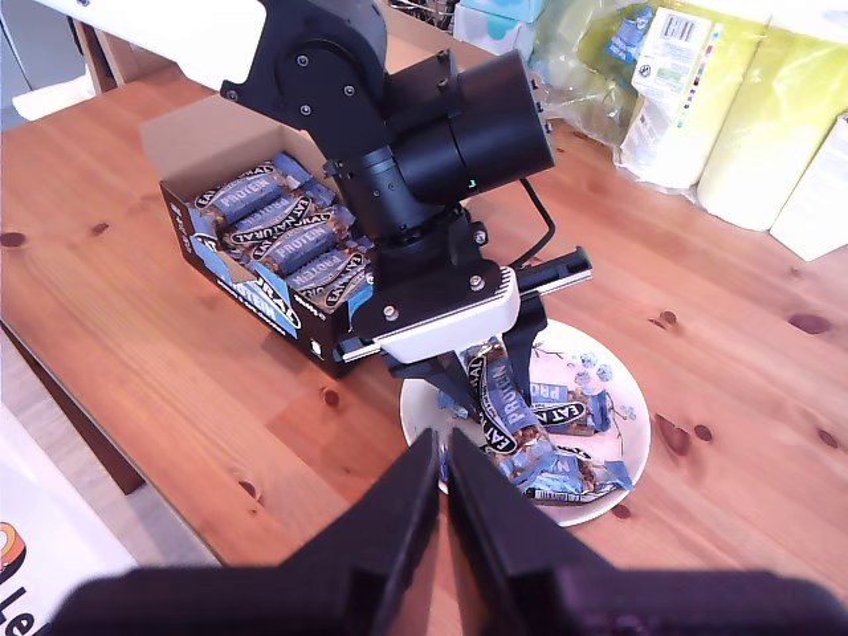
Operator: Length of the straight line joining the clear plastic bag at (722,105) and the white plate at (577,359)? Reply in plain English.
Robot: The segment joining the clear plastic bag at (722,105) and the white plate at (577,359) has a length of 341 mm.
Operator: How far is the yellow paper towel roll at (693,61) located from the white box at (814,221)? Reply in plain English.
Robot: Going straight from the yellow paper towel roll at (693,61) to the white box at (814,221) covers 214 mm.
